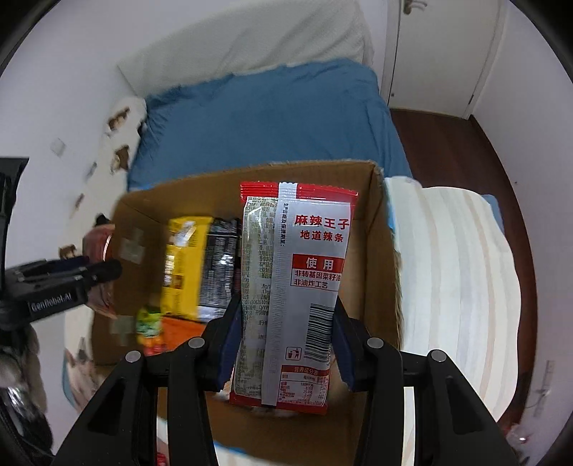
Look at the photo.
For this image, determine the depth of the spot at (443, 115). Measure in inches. It's 47.2 inches away.
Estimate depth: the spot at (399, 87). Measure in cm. It's 110.1 centimetres away.
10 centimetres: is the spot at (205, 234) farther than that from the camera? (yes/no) yes
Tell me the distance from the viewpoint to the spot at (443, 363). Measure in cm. It's roughly 5.6 centimetres from the lens.
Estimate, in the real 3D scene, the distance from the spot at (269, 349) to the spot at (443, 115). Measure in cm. approx 198.7 centimetres
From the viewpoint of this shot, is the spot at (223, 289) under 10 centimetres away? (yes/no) no
